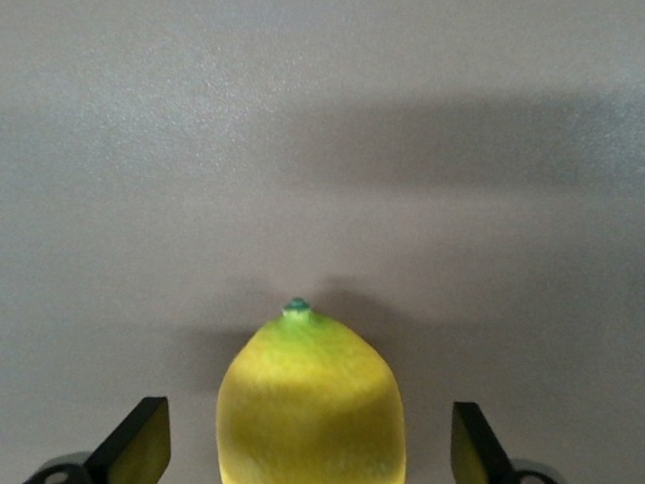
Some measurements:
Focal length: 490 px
Q1. How far is the spot at (494,226) from where the picture was taken? Report lengths in millimeters. Leave out the unit.
A1. 173

Q2. Nearer to camera: the spot at (638,157), or the yellow lemon at (311,419)?
A2. yellow lemon at (311,419)

Q3. Am I right that the spot at (3,186) is closer to the camera than the spot at (164,448), or not?
A3. No.

Q4. camera to the spot at (182,317) distance pls
Report lengths in millimeters. Leave out the unit.
A4. 190

Q5. How far from the camera would you say the spot at (227,78) is? Report lengths in millimeters. Leave out the unit.
A5. 170

Q6. please estimate depth for the spot at (117,98)
Report lengths in millimeters. Leave out the unit.
A6. 175

